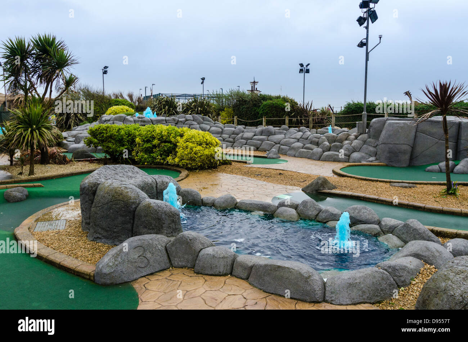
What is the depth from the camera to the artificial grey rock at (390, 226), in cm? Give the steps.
Opposite edges: (379, 223), (403, 223)
Real size across the line of sight ≈ 35.6 cm
Size in the image = 403 − 379 = 24 px
Focal length ≈ 330 px
Distance from the camera = focal length × real size ÷ size in the image = 330 × 35.6 ÷ 24 = 489.5 cm
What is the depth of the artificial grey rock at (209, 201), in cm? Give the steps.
Opposite edges: (201, 199), (215, 199)
Real size across the line of sight ≈ 27.8 cm
Size in the image = 215 − 201 = 14 px
Distance from the camera = focal length × real size ÷ size in the image = 330 × 27.8 ÷ 14 = 655.3 cm
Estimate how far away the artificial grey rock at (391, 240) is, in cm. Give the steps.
Opposite edges: (377, 238), (405, 243)
Real size across the line of sight ≈ 39.2 cm
Size in the image = √((405 − 377)² + (243 − 238)²) = 28 px
Distance from the camera = focal length × real size ÷ size in the image = 330 × 39.2 ÷ 28 = 462.0 cm
